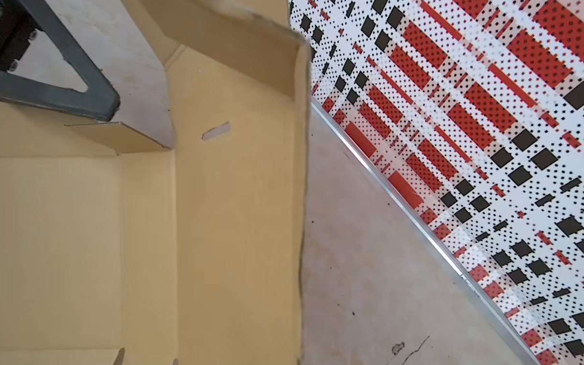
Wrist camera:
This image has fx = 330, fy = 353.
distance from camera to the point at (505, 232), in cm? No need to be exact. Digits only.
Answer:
47
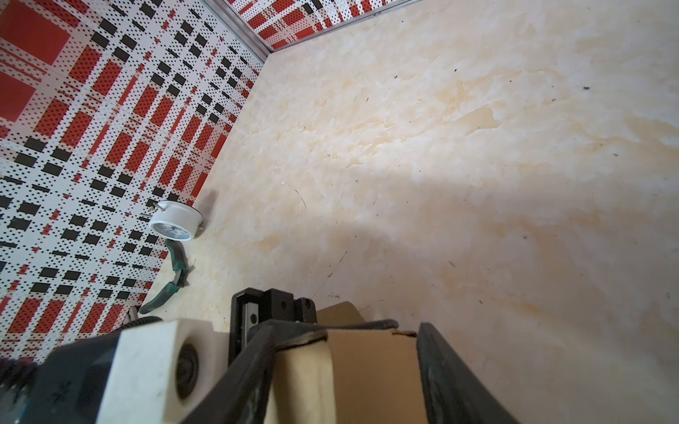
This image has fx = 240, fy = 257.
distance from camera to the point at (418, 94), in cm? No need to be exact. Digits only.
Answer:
30
